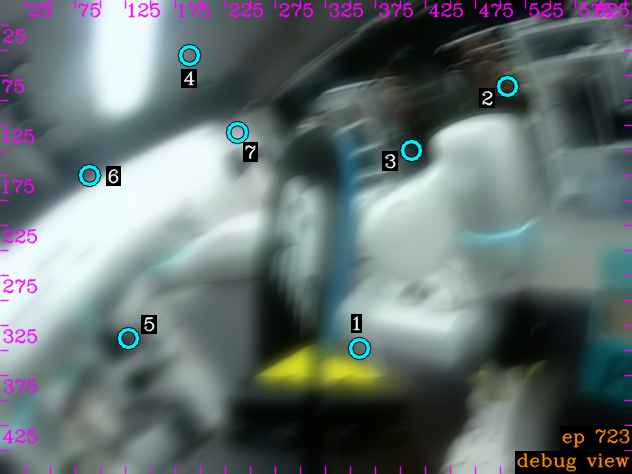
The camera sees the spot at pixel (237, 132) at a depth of 4.73 m.
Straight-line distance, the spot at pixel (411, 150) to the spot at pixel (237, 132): 3.04 m.
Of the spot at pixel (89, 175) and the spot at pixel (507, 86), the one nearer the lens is the spot at pixel (507, 86).
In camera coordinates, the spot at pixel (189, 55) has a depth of 2.93 m.
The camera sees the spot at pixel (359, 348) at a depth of 0.77 m.
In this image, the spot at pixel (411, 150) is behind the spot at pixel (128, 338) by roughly 0.72 m.
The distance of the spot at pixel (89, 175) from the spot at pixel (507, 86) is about 6.08 m.
